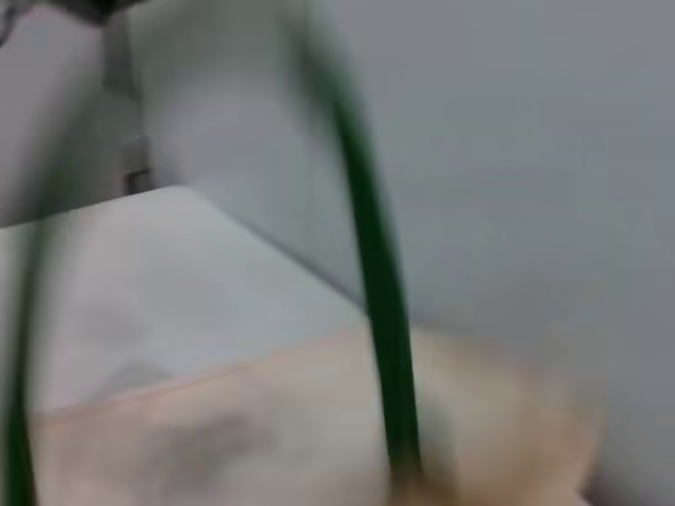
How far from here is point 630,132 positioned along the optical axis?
334mm

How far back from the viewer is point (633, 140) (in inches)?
13.13

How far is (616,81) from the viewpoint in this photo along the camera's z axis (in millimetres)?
333

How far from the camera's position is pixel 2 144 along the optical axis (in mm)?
811
